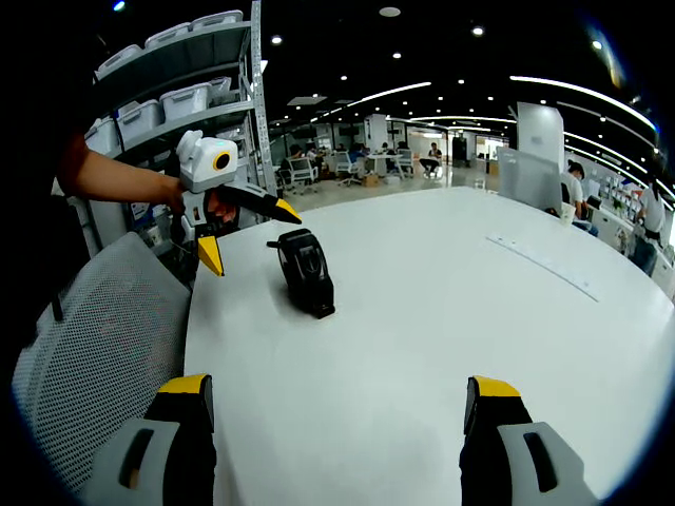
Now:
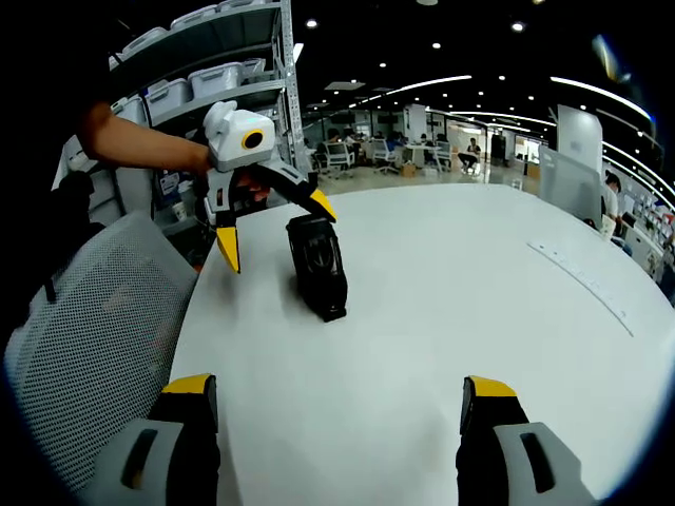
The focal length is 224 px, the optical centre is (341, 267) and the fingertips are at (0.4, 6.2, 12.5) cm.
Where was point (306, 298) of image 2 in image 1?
[297, 303]
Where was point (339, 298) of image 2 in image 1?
[328, 298]
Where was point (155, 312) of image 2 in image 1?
[153, 330]
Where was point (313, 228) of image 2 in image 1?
[302, 241]
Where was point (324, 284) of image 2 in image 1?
[313, 288]
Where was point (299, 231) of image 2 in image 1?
[289, 244]
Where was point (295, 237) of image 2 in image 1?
[287, 249]
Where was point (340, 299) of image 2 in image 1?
[329, 299]
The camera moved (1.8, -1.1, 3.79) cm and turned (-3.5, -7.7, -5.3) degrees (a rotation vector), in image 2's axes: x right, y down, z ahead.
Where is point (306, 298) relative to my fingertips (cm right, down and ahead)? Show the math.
Same point in image 1: (297, 303)
Lens distortion: small
Corrected for the turn = (297, 303) rotated by (3.5, 7.7, 5.3) degrees = (325, 286)
Disparity in x = 325 - 306 = 19 px
Pixels from centre = 325 - 341 = -16 px
Depth = (focal length * move right - pixels from centre * move ahead) / disparity = (224 * 1.8 - (-16) * 3.79) / 19 = (403.2 - (-60.64)) / 19 = 463.84 / 19 = 24.4 cm
Right of the camera = (x - centre x) * depth / focal length = (306 - 341) * 24.4 / 224 = -3.8 cm
Down from the camera = (y - centre y) * depth / focal length = (298 - 267) * 24.4 / 224 = 3.4 cm
From the fingertips = (right, down, depth) - fingertips = (-3.8, 3.4, 24.4) - (0.4, 6.2, 12.5) = (-4.2, -2.8, 11.9) cm
If I closed now, would that point be between the fingertips? no
